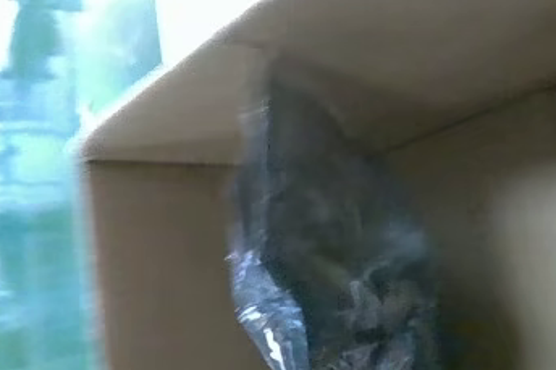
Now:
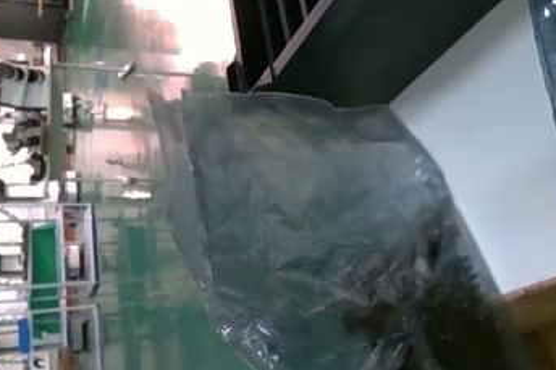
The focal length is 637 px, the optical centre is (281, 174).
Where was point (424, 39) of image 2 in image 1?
out of view
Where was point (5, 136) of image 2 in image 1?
out of view
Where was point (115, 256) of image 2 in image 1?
out of view
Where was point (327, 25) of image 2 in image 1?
out of view
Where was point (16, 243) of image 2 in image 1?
out of view
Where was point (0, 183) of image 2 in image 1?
out of view
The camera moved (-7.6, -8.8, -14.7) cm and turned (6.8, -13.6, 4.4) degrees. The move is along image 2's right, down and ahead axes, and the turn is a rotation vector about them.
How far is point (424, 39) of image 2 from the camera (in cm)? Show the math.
Same point in image 1: out of view, so can't triangulate
Depth by eye ≈ 56.4 cm
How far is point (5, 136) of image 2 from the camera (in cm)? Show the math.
Same point in image 1: out of view, so can't triangulate
Depth by eye ≈ 463.2 cm
